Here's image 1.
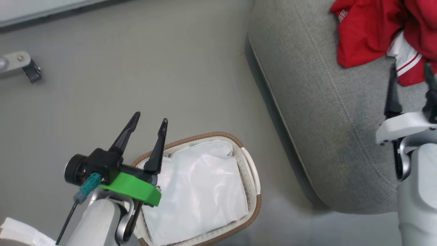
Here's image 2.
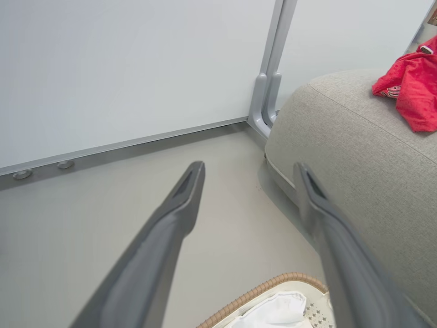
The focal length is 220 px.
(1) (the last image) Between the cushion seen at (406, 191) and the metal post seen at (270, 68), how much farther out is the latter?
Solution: It's 15.5 inches deeper.
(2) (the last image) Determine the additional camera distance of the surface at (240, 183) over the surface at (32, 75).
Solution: Looks like 9.0 inches.
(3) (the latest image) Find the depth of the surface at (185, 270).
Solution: Roughly 18.5 inches from the viewpoint.
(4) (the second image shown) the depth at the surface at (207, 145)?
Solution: It's 30.1 inches away.
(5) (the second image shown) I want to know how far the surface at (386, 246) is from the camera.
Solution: Estimated at 13.9 inches.
